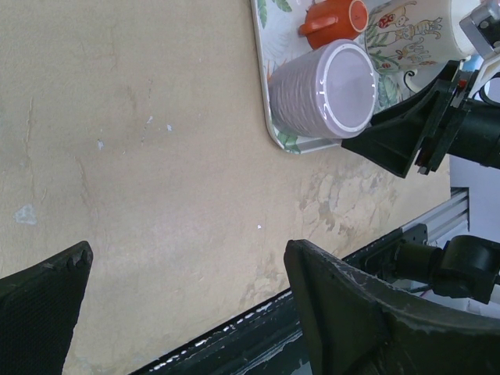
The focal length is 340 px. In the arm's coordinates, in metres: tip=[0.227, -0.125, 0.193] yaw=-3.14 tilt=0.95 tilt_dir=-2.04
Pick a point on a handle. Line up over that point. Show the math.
Handle: at (321, 23)
Spot straight below the gripper: (93, 213)
Gap right in the image ≈ 0.250 m
Gap up in the image ≈ 0.220 m
Image right, in the arm's axes = (cos(yaw), sin(yaw)) = (cos(-3.14), sin(-3.14)) = (-1.000, -0.002)
Image up, in the arm's axes = (-sin(yaw), cos(yaw)) = (0.002, -1.000)
Move = gap right × image right + gap up × image up = 0.250 × (-1.000, -0.002) + 0.220 × (0.002, -1.000) = (-0.250, -0.221) m
New position = tip + move = (0.227, -0.125) + (-0.250, -0.221) = (-0.023, -0.346) m
Distance to move = √((-0.250)² + (-0.221)²) = 0.334 m
Lined up to begin with (within 0.02 m)? 0.334 ≥ 0.02, so no
